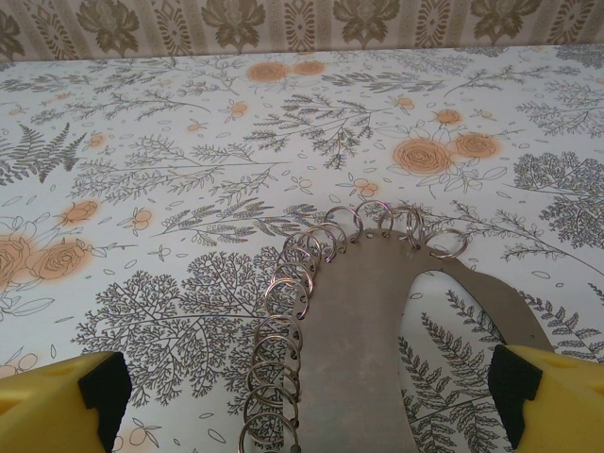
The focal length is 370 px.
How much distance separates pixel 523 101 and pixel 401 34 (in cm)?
16.6

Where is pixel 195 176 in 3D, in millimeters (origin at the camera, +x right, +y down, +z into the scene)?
(-77, -35, 259)

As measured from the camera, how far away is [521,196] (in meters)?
0.229

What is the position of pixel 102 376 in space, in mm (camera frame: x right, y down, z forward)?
(-46, 34, 83)

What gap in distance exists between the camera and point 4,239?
0.755ft

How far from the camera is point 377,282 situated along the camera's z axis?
7.65 inches

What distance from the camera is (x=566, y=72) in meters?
0.325

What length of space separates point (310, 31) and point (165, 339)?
0.359m

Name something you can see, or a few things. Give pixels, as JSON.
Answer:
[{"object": "keyring", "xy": [377, 322]}]

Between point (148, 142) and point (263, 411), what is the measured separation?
0.733ft

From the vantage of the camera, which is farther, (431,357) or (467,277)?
(467,277)

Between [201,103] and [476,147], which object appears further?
[201,103]

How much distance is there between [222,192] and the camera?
0.247 m

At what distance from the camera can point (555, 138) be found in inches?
10.44

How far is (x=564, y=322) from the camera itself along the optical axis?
6.86 inches

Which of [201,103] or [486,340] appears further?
[201,103]

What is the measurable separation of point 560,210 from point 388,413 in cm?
16.3

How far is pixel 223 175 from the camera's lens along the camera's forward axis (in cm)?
25.9
